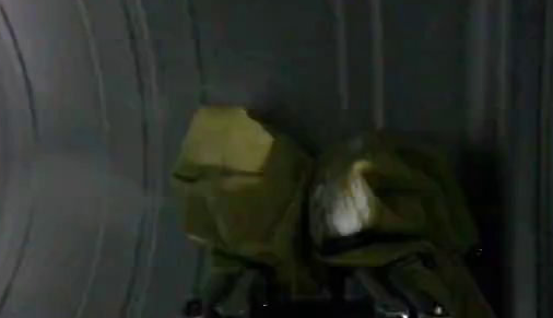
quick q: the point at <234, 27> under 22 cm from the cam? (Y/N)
Y

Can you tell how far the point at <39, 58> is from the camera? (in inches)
7.2 in.

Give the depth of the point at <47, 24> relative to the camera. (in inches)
Maybe 7.0 in.

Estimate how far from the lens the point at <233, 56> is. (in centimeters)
Roughly 17.6 cm.

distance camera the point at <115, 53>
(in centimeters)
17.9 cm, roughly.

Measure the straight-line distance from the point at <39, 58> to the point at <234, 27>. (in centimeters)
It comes to 10.0 cm.

